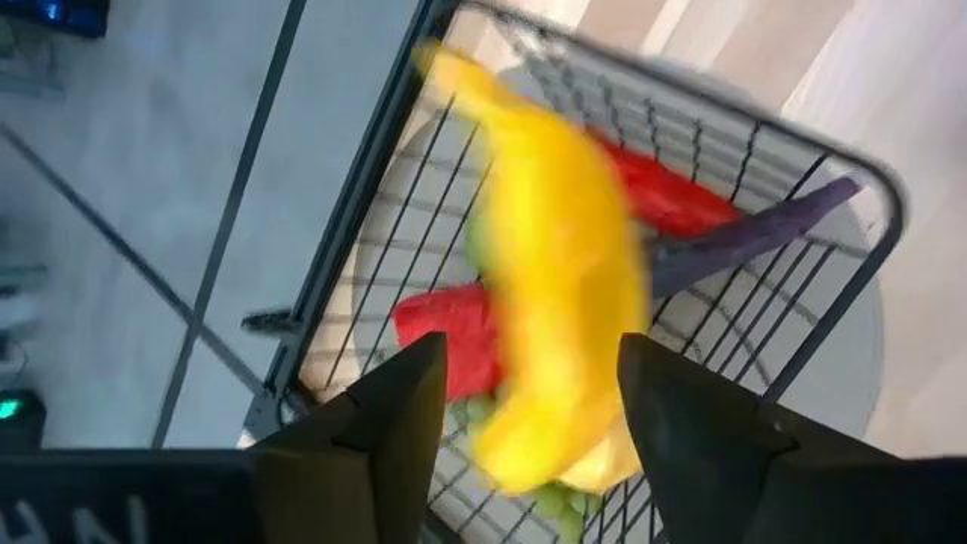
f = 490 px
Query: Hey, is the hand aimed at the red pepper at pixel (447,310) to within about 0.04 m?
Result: no
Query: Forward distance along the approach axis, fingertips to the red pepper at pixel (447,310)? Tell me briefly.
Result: About 0.178 m, forward only.
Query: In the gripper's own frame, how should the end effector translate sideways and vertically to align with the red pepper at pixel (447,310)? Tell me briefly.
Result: Move 0.035 m to the left and 0.066 m down.
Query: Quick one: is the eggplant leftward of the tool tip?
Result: no
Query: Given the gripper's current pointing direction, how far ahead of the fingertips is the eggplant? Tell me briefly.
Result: That'd be 0.132 m.
